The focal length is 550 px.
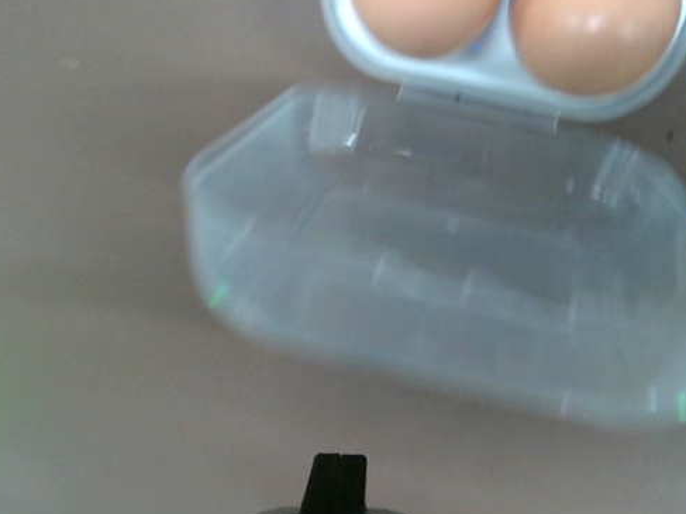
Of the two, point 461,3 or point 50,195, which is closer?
point 461,3

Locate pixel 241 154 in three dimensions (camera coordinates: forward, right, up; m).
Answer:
(0.228, -0.041, 0.042)

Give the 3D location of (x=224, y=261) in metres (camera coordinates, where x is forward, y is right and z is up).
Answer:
(0.240, -0.051, -0.002)

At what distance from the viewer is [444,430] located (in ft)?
0.96

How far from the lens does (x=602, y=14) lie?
0.431 ft

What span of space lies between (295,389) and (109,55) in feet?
0.59

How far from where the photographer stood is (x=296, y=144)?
222 millimetres

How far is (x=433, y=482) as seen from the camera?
31.6 cm

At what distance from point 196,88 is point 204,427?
0.20 meters

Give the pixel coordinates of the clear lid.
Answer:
(482, 290)

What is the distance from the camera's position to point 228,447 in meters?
0.34

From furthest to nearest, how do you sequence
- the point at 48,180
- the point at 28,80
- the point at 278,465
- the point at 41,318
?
the point at 278,465, the point at 41,318, the point at 48,180, the point at 28,80

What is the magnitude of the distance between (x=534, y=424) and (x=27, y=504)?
15.37 inches

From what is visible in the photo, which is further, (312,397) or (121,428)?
(121,428)

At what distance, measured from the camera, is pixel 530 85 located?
0.547 feet

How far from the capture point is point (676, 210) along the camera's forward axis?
19.6 centimetres

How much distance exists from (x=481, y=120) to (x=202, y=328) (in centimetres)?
17.5

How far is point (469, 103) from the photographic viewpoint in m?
0.19
